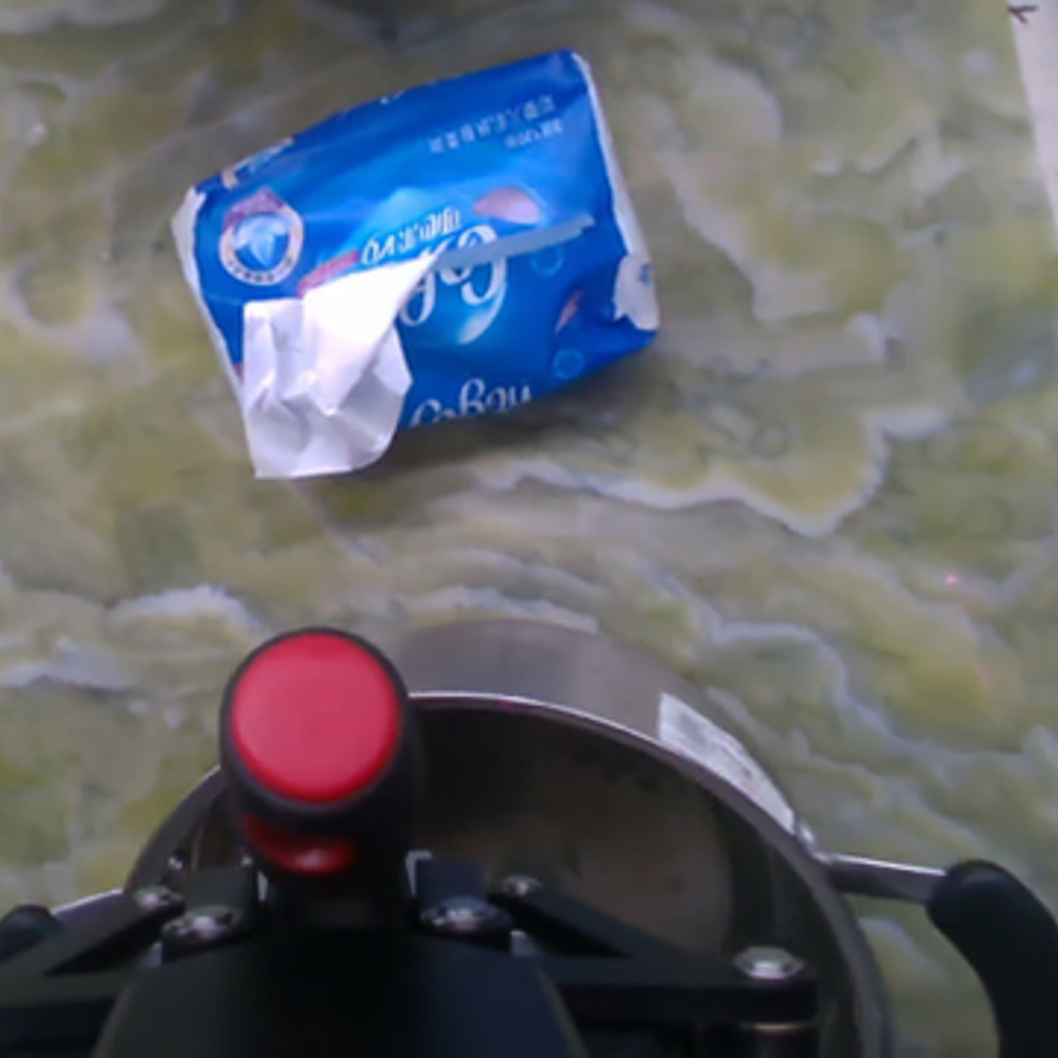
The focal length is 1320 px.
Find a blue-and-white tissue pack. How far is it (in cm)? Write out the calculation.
Location: (418, 260)
Opposite edges: (212, 339), (625, 192)
Span in the image = √((625 − 212)² + (339 − 192)²) = 438 px
True span ≈ 14.2 cm
Depth = focal length × true span / span in the image = 1320 × 14.2 / 438 = 42.8 cm
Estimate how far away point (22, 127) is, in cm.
48.5
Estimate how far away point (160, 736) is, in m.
0.540
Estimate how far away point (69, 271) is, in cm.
49.6
